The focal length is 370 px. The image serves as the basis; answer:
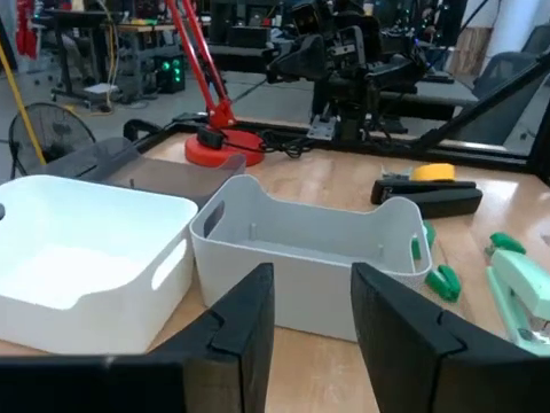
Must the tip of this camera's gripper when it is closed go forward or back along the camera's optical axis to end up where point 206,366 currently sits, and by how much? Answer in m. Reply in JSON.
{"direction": "back", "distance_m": 0.067}

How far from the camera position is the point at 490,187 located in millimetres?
631

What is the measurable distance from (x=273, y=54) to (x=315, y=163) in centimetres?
20.0

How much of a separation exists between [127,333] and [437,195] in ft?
1.398

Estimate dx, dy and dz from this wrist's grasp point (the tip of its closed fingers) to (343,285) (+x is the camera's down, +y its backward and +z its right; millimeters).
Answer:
(39, -171, 41)

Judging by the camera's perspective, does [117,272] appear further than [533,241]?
No

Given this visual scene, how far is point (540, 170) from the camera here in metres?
0.689

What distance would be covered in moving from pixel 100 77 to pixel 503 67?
4.183m

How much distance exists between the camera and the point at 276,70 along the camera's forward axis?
1.779ft

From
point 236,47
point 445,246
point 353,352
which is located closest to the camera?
point 353,352

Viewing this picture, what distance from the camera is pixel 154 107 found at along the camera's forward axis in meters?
4.285

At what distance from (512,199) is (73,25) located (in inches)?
175.91

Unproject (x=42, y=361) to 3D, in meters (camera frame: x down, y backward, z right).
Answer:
(0.015, -0.035, -0.022)

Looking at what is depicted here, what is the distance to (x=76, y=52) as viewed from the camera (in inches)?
162.67

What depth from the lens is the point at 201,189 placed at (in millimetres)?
499

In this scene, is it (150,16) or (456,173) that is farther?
(150,16)

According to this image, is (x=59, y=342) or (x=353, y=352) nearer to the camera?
(x=59, y=342)

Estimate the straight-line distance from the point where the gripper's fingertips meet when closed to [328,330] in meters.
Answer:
0.219

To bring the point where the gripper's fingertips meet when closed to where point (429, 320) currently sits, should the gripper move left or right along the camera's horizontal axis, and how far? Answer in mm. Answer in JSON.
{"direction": "right", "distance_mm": 18}

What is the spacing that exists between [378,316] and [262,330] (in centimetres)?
2.6

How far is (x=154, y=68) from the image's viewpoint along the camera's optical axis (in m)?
4.784

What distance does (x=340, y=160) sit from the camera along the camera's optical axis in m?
0.705

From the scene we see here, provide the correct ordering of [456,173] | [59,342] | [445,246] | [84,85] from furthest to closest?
[84,85] > [456,173] > [445,246] > [59,342]

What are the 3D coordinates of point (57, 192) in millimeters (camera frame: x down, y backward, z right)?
(-15, -378, -222)

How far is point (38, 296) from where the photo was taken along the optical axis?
0.340 metres

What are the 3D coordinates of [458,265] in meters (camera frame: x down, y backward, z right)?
(0.068, -0.421, 0.211)

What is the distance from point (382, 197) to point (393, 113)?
1.906 feet
